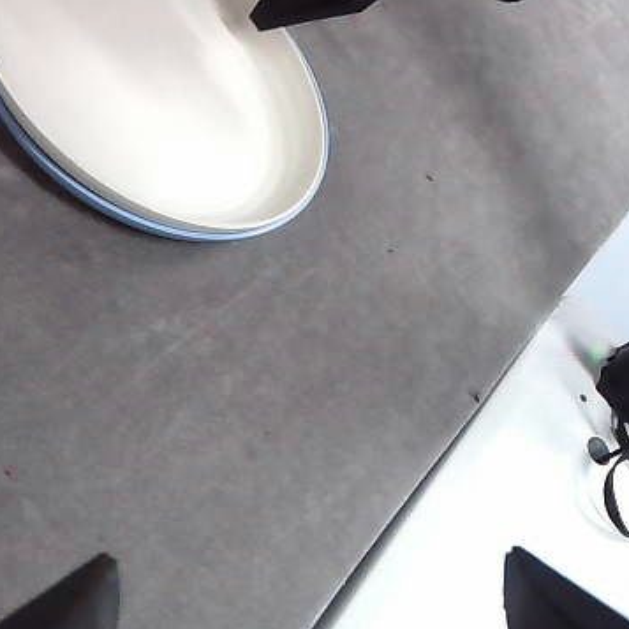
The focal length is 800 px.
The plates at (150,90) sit 38.9 centimeters from the gripper's fingertips.
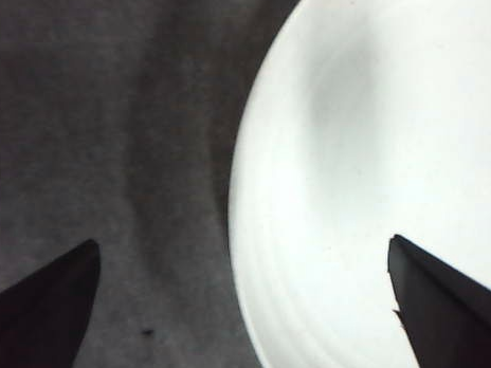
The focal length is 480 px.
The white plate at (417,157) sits 8.8 centimeters from the gripper's fingertips.
